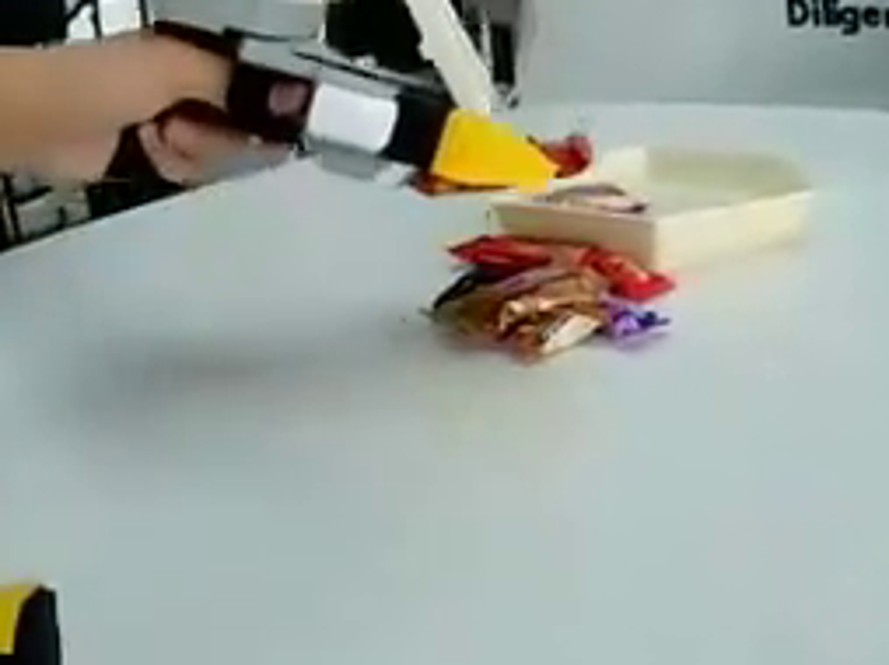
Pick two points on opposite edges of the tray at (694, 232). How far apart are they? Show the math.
Real size: about 18.1 cm
Edges: (495, 210), (806, 210)
Size in the image = 806 - 495 = 311 px
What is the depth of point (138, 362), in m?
0.34
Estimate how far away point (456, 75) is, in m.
0.29
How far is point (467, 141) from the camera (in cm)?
27.5
